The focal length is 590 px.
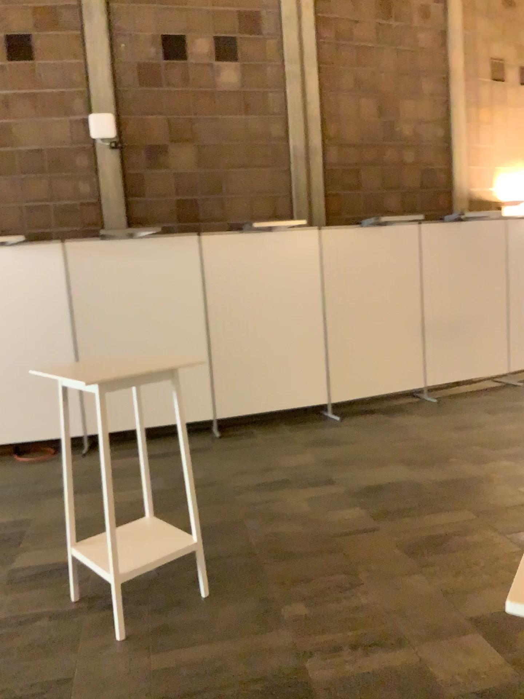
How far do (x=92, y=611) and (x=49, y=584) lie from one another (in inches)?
16.2

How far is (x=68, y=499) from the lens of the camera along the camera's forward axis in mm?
2844

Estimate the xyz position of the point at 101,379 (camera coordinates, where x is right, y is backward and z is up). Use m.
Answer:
(-0.72, -2.66, -0.17)

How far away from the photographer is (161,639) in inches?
101

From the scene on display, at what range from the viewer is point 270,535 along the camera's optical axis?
3.46 metres

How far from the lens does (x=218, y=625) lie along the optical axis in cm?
263

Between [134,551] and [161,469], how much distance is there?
1859 millimetres

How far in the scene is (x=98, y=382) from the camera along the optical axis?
2.65 metres

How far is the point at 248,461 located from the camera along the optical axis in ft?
15.9

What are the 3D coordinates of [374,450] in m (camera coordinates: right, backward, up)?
(0.94, -4.88, -0.90)

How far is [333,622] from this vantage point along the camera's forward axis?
102 inches

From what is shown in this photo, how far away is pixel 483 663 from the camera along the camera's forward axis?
228 cm

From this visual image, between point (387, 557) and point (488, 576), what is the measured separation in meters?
0.51

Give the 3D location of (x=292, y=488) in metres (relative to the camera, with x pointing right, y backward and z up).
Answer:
(0.22, -4.16, -1.04)

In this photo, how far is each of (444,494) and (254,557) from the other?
1.44 metres

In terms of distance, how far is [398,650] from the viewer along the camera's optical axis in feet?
7.84
